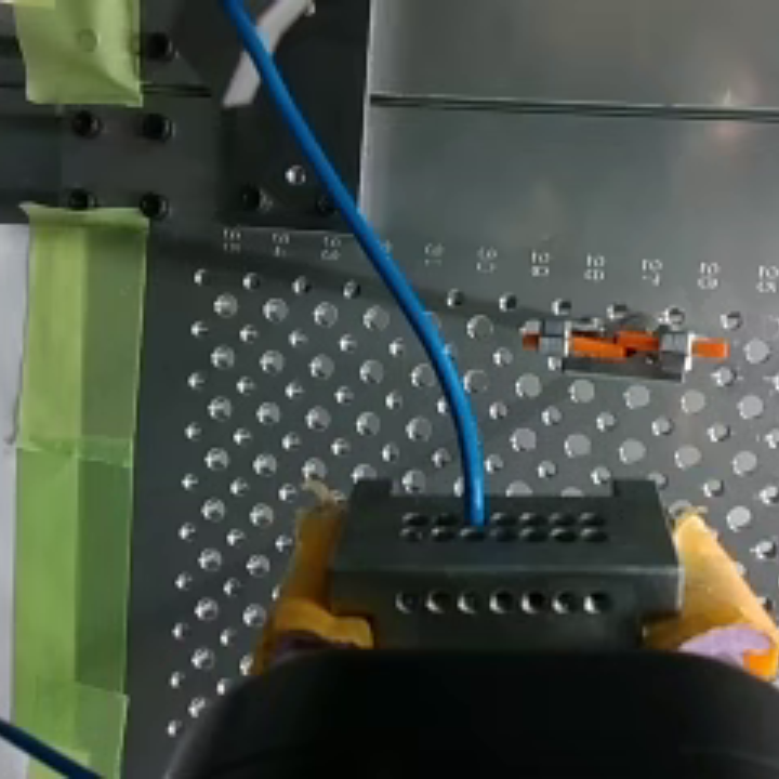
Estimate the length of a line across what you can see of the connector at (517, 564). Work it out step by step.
Real size ≈ 4.0 cm
Opposite edges: (329, 564), (676, 564)
Size in pixels = 676 − 329 = 347 px
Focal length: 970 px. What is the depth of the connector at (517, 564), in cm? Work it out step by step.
Depth = focal length × real size / size in pixels = 970 × 4.0 / 347 = 11.2 cm
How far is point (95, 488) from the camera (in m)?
0.392
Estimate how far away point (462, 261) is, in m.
0.359
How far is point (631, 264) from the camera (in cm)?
34.9
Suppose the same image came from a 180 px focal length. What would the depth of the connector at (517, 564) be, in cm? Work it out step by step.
Depth = focal length × real size / size in pixels = 180 × 4.0 / 347 = 2.1 cm
